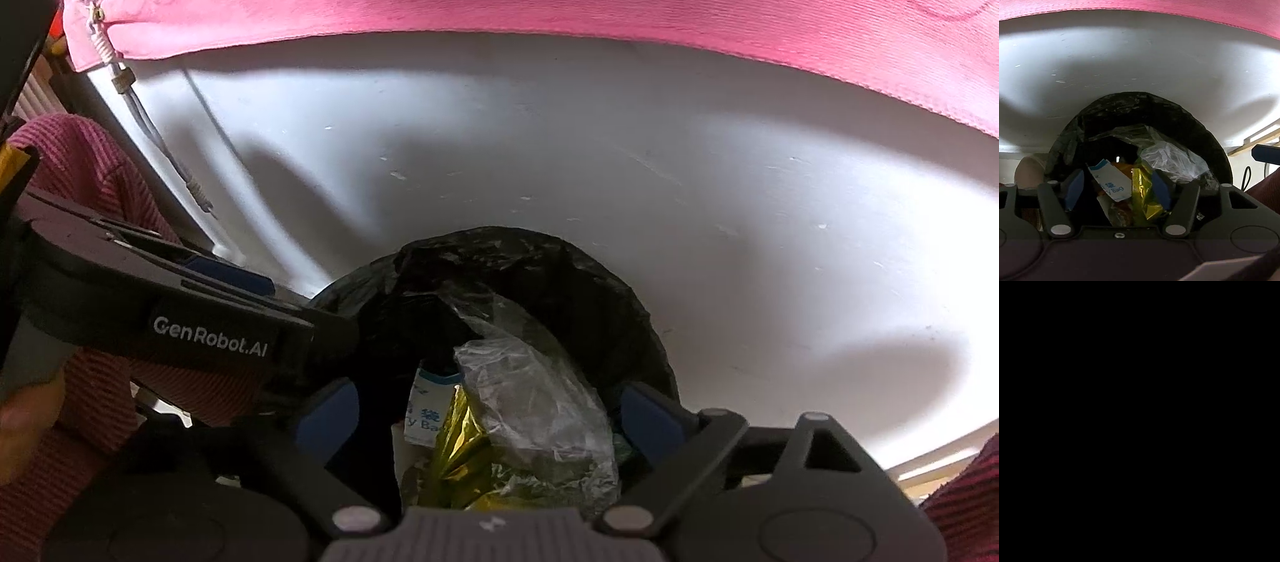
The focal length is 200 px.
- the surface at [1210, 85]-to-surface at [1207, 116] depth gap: 11.7cm
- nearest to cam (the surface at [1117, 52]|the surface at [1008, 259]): The surface at [1008, 259]
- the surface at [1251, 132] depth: 60.8cm
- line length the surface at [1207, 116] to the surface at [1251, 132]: 28.2cm
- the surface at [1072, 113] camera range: 37.1cm
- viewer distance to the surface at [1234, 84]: 33.3cm
